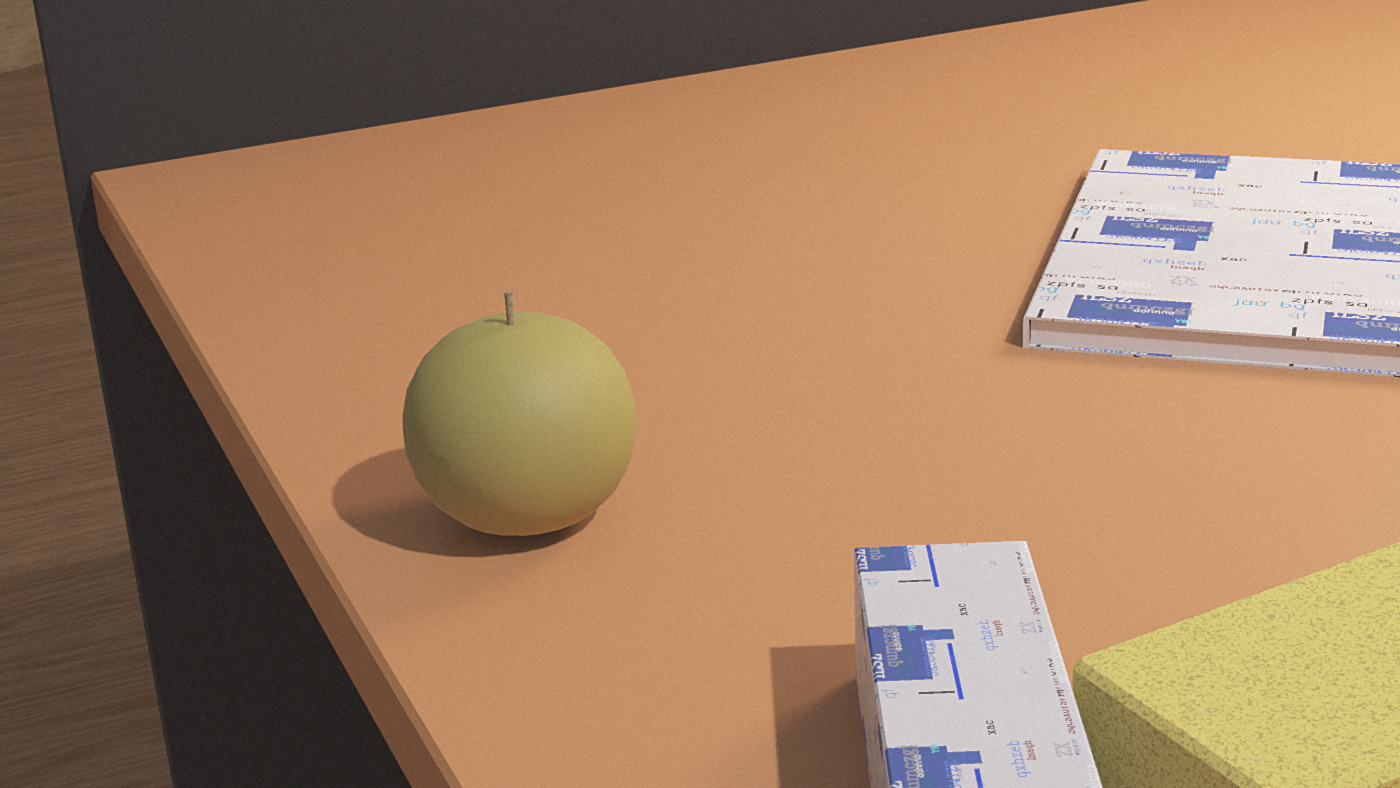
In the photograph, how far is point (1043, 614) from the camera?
497mm

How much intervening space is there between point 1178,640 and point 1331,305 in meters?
0.287

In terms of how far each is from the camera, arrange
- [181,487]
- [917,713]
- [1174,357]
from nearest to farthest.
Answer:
[917,713] < [1174,357] < [181,487]

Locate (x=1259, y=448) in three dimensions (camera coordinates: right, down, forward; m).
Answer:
(0.179, 0.017, 0.662)

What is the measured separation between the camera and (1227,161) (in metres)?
0.887

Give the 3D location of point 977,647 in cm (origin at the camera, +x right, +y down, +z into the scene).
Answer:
(6.5, 5.9, 48.5)

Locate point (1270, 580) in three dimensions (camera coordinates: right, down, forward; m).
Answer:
(0.161, 0.053, 0.585)

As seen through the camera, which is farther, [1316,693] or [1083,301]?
[1083,301]

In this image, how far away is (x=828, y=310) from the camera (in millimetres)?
785

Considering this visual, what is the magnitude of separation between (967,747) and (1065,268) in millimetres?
363

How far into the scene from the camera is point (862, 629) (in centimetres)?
50.9

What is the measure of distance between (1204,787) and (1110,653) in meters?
0.045

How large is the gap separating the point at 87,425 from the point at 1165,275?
5.807 feet

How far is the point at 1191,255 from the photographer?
78.7cm

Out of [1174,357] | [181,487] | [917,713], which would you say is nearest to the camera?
[917,713]

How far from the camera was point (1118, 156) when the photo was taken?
2.952ft

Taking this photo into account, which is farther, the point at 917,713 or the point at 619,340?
the point at 619,340

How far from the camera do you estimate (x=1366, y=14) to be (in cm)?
114.8

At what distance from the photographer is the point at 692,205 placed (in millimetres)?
904

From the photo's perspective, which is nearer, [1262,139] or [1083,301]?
[1083,301]

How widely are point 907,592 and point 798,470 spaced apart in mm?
155

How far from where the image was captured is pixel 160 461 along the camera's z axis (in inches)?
41.45

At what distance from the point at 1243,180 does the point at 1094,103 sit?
0.165 meters
